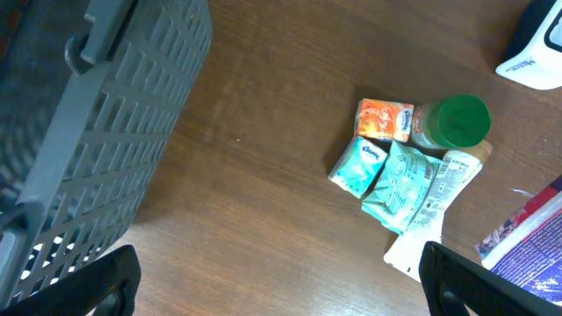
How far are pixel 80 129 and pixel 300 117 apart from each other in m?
0.294

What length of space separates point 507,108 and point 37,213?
0.563 metres

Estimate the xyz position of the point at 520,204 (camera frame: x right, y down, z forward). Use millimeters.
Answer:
(365, 71, 432)

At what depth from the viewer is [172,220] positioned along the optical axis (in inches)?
16.50

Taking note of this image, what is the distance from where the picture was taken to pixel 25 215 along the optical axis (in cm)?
17.0

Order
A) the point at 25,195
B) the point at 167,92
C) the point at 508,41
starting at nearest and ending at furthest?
the point at 25,195
the point at 167,92
the point at 508,41

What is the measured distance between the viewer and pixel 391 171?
38.4 cm

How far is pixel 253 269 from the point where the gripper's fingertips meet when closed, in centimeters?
35.8

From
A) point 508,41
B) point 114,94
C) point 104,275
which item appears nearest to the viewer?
point 104,275

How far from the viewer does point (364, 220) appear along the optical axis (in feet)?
1.401

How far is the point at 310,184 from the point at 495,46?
0.349 meters

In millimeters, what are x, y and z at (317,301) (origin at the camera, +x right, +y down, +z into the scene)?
(53, 216, 429)

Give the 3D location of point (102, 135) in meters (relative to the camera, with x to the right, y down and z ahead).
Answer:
(-0.131, -0.017, 0.206)

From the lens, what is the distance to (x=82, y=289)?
7.0cm

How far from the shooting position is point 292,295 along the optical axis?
42.8 cm

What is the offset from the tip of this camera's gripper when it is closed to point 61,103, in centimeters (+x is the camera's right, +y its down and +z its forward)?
(-12.9, -6.7, 7.2)

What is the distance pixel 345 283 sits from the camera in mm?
430

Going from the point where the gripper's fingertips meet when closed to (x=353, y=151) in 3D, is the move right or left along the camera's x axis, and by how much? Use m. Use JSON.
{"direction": "right", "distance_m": 0.098}

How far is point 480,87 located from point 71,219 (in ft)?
1.737

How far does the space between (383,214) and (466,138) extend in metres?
0.139

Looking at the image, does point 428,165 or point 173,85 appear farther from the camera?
point 428,165

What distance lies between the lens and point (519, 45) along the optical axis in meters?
0.388

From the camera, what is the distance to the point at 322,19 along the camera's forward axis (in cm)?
41.6

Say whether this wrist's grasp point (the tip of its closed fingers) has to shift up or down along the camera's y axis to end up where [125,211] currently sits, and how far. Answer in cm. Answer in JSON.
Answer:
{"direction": "down", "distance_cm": 3.1}

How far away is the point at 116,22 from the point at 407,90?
38.6 centimetres

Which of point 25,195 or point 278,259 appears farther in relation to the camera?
point 278,259
